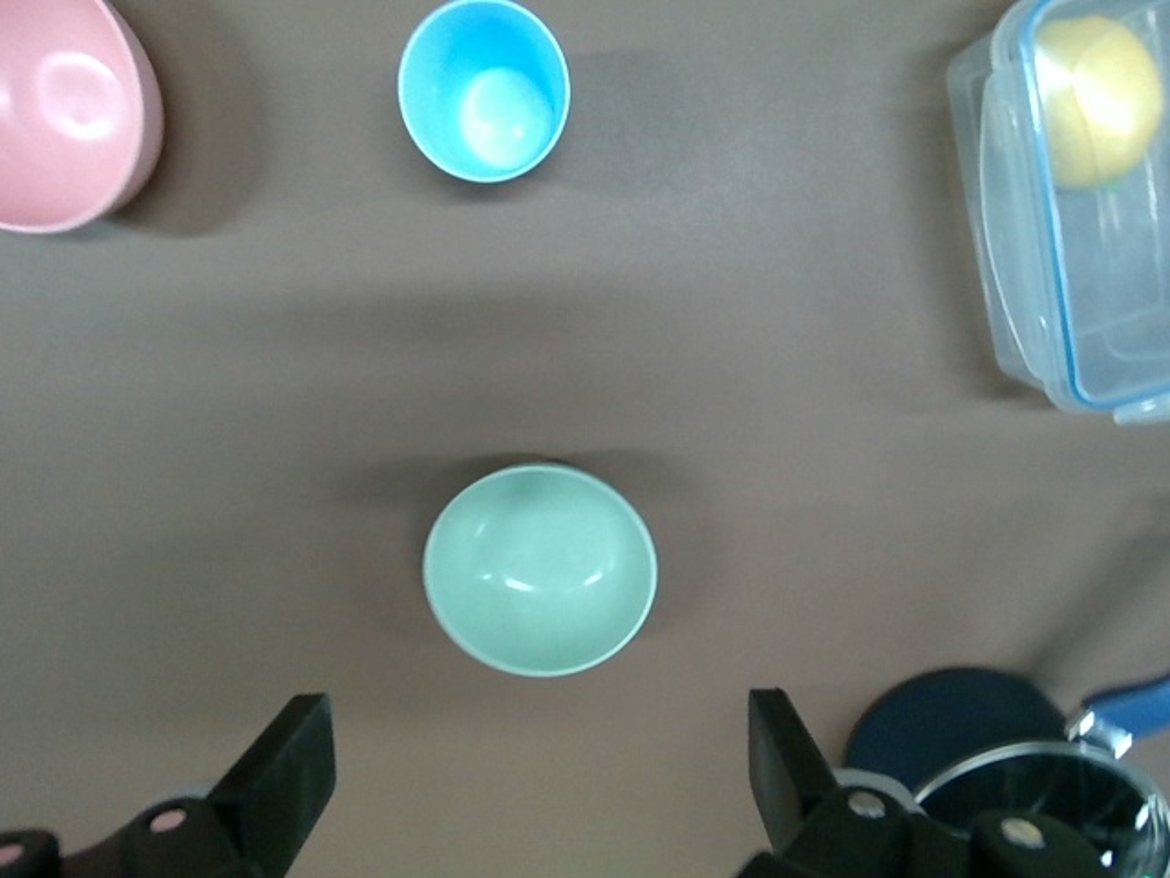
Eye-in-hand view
Measured side to side, is the green bowl located at (538, 558) larger than 28 cm? Answer yes or no.
No.
Which is farther out, the blue bowl located at (481, 72) or the green bowl located at (538, 558)?
The green bowl.
